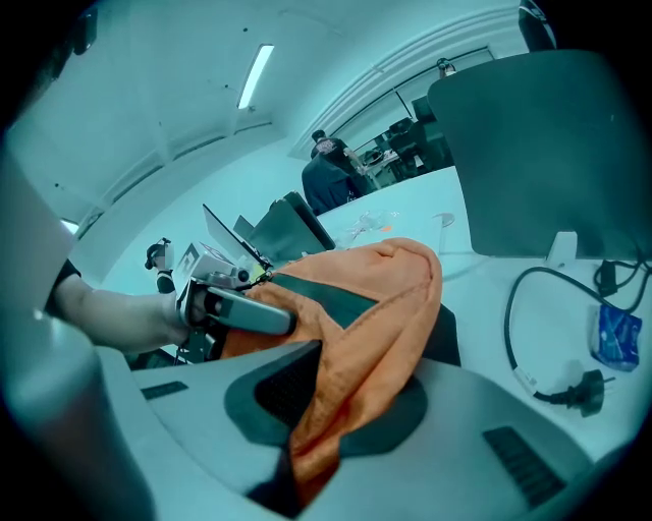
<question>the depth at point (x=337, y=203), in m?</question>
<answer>1.148 m</answer>
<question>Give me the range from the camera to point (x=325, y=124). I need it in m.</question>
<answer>2.353 m</answer>
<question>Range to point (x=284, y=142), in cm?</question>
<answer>297.6 cm</answer>
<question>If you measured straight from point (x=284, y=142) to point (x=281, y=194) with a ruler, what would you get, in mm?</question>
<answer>1402 mm</answer>
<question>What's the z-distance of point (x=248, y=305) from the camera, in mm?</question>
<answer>142 mm</answer>
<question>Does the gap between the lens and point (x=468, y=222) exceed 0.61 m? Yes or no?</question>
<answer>no</answer>
